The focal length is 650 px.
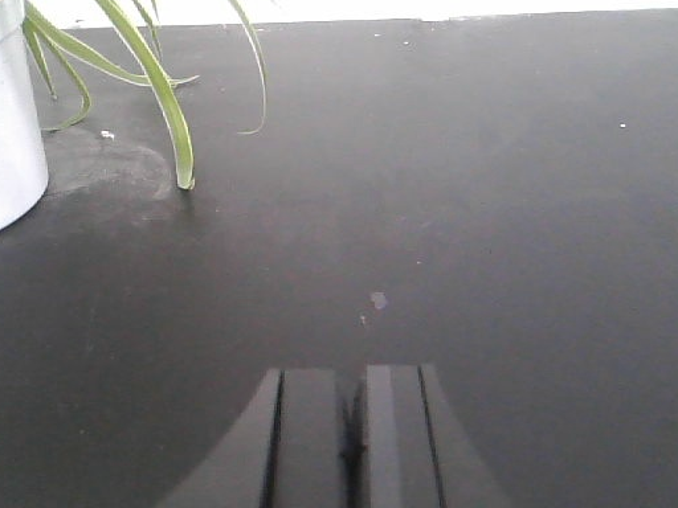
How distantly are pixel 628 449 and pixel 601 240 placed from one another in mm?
147

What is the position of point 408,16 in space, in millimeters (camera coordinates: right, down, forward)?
(78, -266, 729)

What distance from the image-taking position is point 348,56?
64.1cm

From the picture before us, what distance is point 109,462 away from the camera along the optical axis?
26.7cm

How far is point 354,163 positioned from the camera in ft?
1.52

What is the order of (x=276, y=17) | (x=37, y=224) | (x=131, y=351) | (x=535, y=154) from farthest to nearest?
1. (x=276, y=17)
2. (x=535, y=154)
3. (x=37, y=224)
4. (x=131, y=351)

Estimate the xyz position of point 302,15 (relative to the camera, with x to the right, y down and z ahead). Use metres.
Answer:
(-0.041, -0.268, 0.734)

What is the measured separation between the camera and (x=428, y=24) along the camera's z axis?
2.326 ft

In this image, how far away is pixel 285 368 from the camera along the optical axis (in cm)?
30.5

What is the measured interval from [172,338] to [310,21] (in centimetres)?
51.0

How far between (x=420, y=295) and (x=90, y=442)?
0.17m

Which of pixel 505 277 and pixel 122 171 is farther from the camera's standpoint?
pixel 122 171

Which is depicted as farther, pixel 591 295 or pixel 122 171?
pixel 122 171

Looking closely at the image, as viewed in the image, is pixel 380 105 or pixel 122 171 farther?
pixel 380 105

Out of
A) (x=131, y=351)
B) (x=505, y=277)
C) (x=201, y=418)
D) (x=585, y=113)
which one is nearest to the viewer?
(x=201, y=418)

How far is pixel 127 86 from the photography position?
0.60 m

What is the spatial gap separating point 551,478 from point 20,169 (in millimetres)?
344

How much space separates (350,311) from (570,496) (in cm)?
13.6

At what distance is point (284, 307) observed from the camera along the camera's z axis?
1.119 feet

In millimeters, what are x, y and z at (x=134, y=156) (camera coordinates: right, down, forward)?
(-151, -72, 485)

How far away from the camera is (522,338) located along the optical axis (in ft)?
1.03

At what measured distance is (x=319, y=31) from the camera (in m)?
0.70
